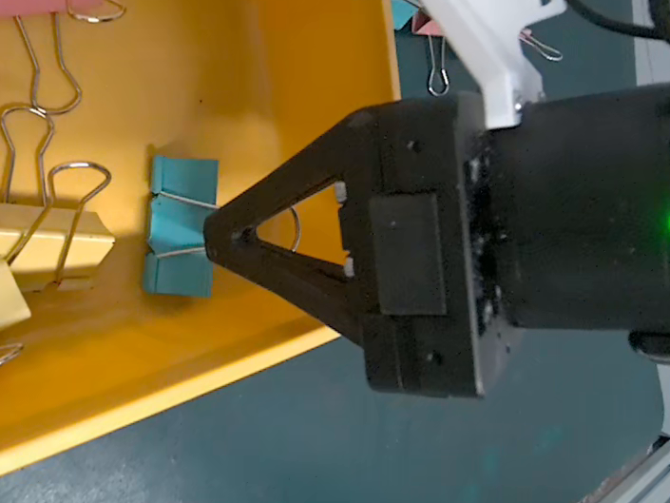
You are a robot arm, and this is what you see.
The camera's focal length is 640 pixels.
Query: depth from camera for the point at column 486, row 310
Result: The point at column 486, row 310 sits about 16.7 cm away.
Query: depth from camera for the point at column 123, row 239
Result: The point at column 123, row 239 sits about 23.1 cm away.
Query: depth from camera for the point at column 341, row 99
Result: The point at column 341, row 99 sits about 26.7 cm away.
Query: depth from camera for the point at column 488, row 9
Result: The point at column 488, row 9 sits about 17.7 cm away.
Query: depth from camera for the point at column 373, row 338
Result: The point at column 373, row 338 sits about 17.7 cm away.
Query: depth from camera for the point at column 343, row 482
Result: The point at column 343, row 482 sits about 33.3 cm away.
